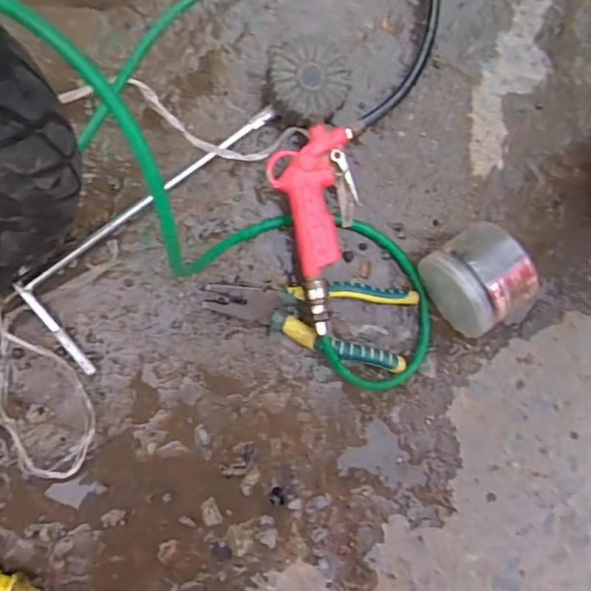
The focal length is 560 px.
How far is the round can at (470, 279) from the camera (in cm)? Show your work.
Edges: (435, 308), (523, 248)
Physical span parallel to the image plane ≈ 9.6 cm
Span in the image = √((523 − 435)² + (308 − 248)²) = 107 px
Depth = focal length × physical span ÷ span in the image = 560 × 9.6 ÷ 107 = 50.2 cm
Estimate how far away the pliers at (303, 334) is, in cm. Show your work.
Edges: (206, 287), (405, 369)
Physical span parallel to the image plane ≈ 19.6 cm
Span in the image = √((405 − 206)² + (369 − 287)²) = 215 px
Depth = focal length × physical span ÷ span in the image = 560 × 19.6 ÷ 215 = 51.1 cm
